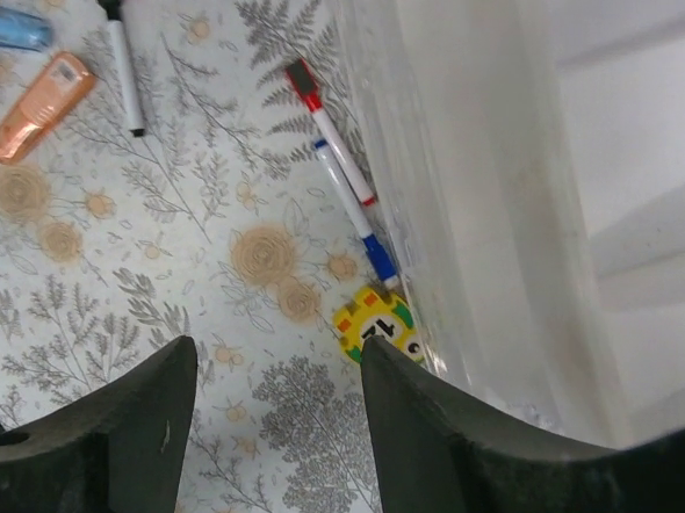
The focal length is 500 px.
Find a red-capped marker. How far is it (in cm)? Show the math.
Position in the image: (298, 72)
Opposite edges: (292, 62), (372, 203)
Span in pixels = √((372 − 292)² + (203 − 62)²) = 162 px
Actual span ≈ 10.5 cm
Depth = focal length × actual span ÷ span in pixels = 500 × 10.5 ÷ 162 = 32.4 cm
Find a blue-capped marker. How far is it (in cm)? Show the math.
Position in the image: (376, 252)
Opposite edges: (320, 140), (394, 288)
Span in pixels = √((394 − 320)² + (288 − 140)²) = 165 px
Actual span ≈ 11.4 cm
Depth = focal length × actual span ÷ span in pixels = 500 × 11.4 ÷ 165 = 34.5 cm
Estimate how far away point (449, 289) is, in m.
0.353
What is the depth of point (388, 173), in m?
0.343
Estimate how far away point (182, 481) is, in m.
0.388
